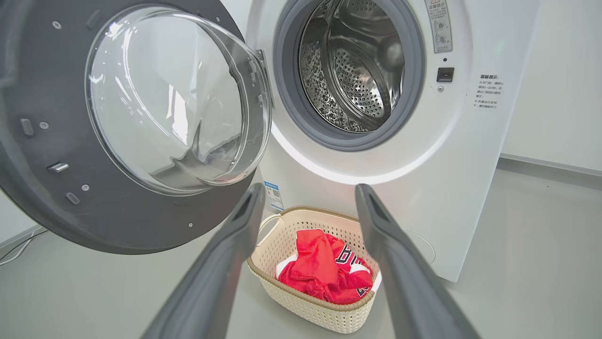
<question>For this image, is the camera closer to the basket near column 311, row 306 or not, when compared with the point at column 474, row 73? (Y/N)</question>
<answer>N</answer>
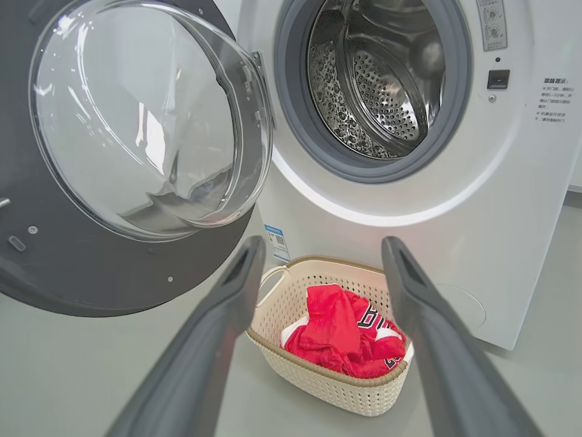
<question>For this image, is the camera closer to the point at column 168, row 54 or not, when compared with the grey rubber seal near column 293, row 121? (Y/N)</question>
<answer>Y</answer>
